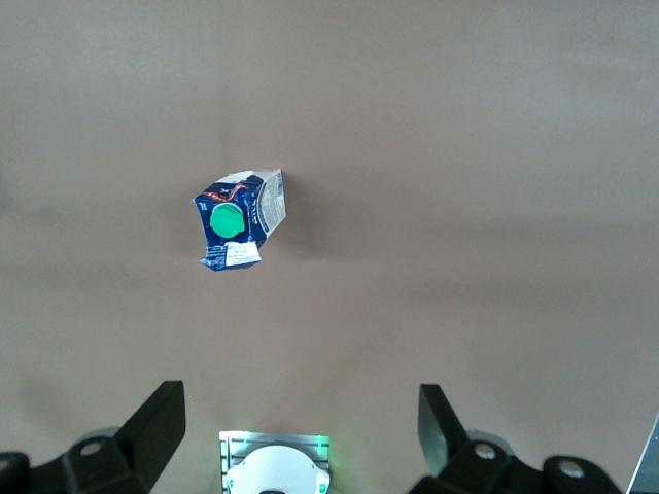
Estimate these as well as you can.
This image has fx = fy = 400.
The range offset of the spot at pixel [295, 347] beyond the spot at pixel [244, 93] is 4.6 inches.
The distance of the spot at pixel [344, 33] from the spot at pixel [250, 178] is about 9.0 inches.
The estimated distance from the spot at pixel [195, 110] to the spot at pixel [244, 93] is 2.8 inches.
